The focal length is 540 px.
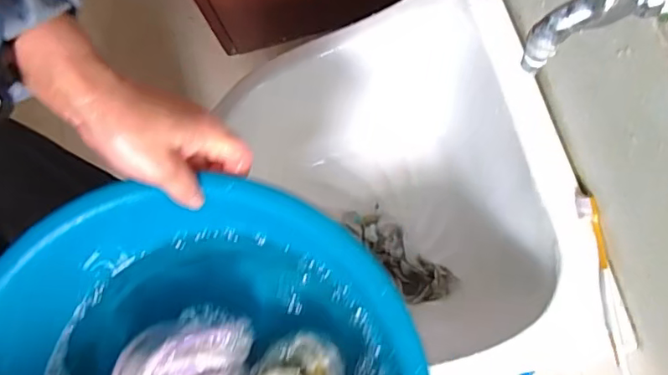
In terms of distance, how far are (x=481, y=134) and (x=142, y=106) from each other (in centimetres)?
51.2

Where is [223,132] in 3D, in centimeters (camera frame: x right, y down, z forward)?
(-7.6, -3.7, 37.6)

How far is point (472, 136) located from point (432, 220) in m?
0.156

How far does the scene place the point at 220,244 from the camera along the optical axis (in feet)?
1.542

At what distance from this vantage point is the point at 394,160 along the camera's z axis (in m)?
0.806

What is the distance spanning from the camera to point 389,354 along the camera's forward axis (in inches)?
16.00

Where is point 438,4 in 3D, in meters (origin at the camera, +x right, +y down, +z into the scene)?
(0.118, -0.205, 0.616)

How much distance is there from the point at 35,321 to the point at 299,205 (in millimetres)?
250

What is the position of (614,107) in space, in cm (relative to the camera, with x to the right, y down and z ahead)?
(21.8, -6.2, 41.6)

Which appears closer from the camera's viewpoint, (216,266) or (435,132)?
(216,266)

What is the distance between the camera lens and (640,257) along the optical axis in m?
0.432

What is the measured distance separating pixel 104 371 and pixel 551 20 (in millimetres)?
452

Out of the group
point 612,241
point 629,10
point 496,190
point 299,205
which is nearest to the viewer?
point 629,10

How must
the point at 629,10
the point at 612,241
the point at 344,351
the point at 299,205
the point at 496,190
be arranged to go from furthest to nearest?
the point at 496,190, the point at 612,241, the point at 344,351, the point at 299,205, the point at 629,10

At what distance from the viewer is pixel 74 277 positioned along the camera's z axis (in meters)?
0.449

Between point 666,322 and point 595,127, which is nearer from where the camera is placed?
point 666,322

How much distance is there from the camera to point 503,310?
738 millimetres

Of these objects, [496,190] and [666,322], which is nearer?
[666,322]

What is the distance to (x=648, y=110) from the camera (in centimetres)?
37.2

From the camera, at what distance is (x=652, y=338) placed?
0.444 metres

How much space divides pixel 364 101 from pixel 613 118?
36.8cm

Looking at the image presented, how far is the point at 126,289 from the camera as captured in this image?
48.2 cm

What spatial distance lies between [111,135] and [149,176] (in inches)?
1.38
